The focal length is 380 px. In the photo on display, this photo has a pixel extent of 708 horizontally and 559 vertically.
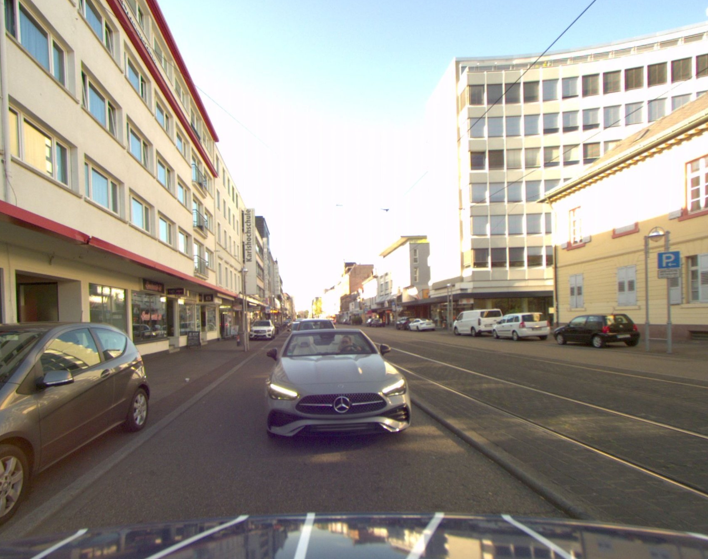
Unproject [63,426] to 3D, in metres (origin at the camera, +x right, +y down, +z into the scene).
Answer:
(-2.84, 1.42, 3.28)

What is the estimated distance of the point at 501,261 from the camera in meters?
39.7

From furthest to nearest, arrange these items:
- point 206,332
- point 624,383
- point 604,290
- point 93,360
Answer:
point 206,332, point 604,290, point 624,383, point 93,360

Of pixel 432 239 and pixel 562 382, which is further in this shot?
pixel 432 239

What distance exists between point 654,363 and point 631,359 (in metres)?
1.19

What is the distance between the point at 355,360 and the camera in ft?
20.8

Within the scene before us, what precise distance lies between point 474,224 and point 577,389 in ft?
109

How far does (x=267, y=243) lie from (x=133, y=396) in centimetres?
6588

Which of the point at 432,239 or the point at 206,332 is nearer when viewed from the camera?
the point at 206,332

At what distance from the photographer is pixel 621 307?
2140cm

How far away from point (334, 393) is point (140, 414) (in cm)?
304

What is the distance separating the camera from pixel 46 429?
9.85 ft

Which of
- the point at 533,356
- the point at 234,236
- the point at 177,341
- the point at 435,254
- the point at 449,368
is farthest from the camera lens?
the point at 435,254

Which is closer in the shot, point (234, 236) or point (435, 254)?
point (234, 236)

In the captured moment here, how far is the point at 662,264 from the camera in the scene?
14.9 metres

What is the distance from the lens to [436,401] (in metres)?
6.99

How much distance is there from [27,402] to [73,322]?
9.08 metres

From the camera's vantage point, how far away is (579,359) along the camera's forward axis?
14.4 meters

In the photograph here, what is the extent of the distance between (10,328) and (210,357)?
967 cm

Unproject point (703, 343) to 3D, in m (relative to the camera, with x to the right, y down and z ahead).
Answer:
(14.32, 2.78, 17.34)

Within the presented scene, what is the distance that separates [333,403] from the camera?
412 centimetres

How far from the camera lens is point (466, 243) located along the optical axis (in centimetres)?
4051

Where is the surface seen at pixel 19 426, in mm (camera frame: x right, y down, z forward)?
(-2787, 1211, 2754)
